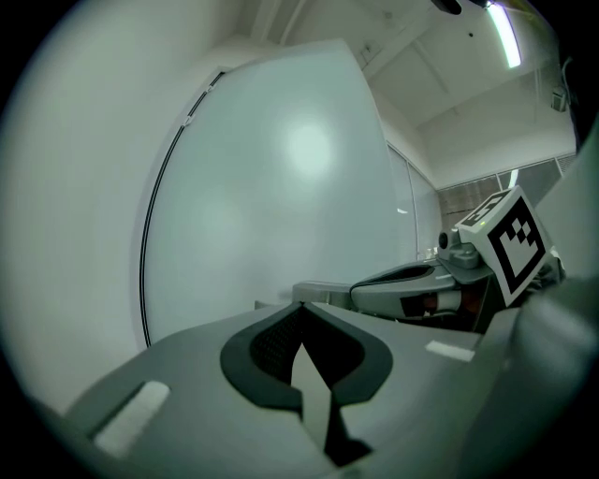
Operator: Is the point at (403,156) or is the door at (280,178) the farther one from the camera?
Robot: the point at (403,156)
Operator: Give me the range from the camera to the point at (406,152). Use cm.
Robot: roughly 142.9 cm
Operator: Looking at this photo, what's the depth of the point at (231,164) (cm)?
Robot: roughly 60.5 cm
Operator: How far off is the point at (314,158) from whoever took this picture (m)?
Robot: roughly 0.784 m
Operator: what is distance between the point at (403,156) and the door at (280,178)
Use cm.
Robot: roughly 166.6 cm
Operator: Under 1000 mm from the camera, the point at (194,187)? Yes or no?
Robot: yes
